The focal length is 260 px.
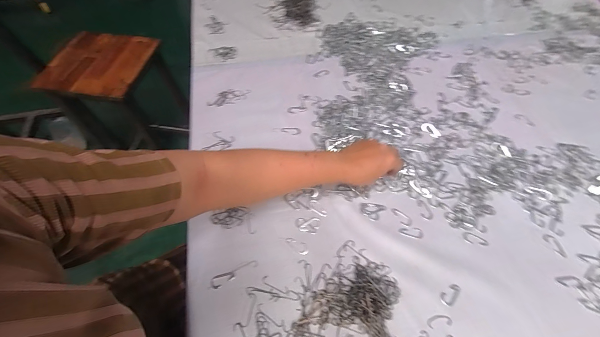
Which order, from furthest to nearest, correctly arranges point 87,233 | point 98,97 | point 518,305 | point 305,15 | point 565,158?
1. point 98,97
2. point 305,15
3. point 565,158
4. point 518,305
5. point 87,233

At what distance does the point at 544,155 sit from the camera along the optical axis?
1.695 feet

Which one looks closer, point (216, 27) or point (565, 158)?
point (565, 158)

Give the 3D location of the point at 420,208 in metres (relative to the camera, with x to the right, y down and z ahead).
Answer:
(0.212, 0.070, 0.460)

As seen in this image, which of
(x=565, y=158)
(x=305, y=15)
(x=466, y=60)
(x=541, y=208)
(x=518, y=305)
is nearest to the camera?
(x=518, y=305)

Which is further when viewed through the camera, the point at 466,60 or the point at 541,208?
the point at 466,60

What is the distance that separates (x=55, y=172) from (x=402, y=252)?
433mm

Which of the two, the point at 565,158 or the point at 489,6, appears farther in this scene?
the point at 489,6

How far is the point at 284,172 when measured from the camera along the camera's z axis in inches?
14.34

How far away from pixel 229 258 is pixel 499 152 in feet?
1.777

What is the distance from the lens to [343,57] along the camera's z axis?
2.091ft

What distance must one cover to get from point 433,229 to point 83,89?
3.233 ft

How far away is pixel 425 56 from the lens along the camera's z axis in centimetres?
65.0

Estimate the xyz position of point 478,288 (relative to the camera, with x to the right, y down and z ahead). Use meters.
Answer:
(0.273, 0.183, 0.399)

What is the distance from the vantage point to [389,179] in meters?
0.479

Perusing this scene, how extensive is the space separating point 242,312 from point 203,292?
0.209 ft

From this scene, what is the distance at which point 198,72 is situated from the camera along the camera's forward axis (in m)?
0.614

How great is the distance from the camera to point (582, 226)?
1.472 feet

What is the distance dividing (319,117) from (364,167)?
0.641 feet

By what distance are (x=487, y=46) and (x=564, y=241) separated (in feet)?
1.625

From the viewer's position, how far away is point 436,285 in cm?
40.0

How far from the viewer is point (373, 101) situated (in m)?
0.575

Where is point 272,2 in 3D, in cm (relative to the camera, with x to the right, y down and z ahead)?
(-7.8, -47.7, 75.2)
